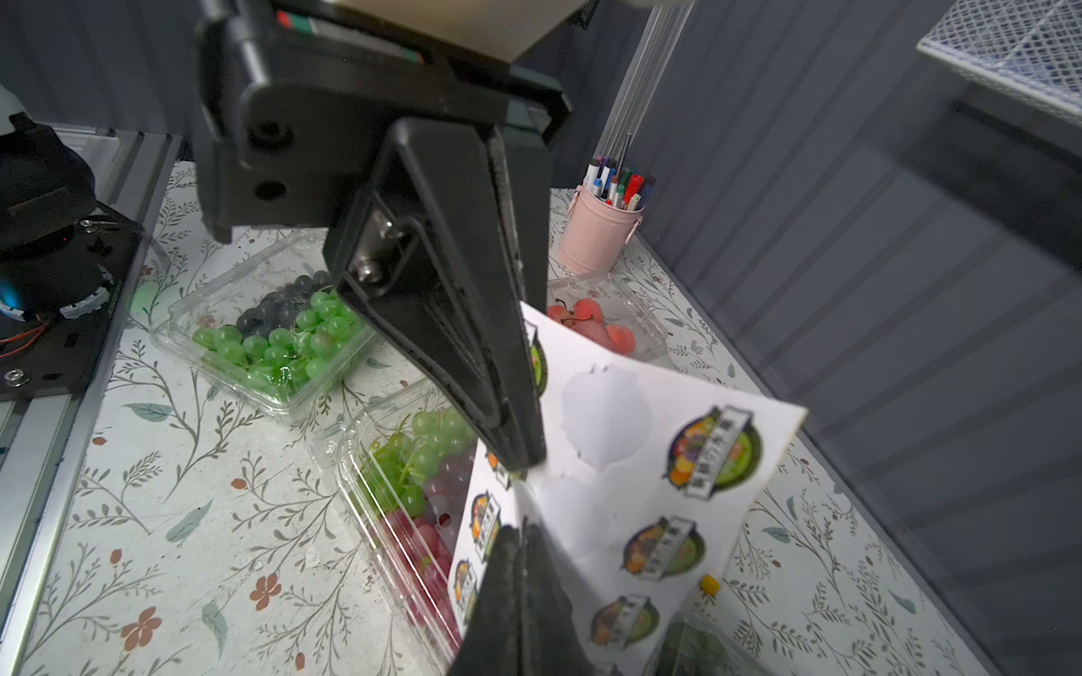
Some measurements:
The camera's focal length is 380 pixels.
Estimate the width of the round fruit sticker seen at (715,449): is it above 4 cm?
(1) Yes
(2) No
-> (2)
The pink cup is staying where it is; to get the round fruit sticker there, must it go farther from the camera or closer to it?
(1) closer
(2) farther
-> (2)
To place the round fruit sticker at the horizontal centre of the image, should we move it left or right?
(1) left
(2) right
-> (1)
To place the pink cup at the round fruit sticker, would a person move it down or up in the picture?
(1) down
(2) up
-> (1)
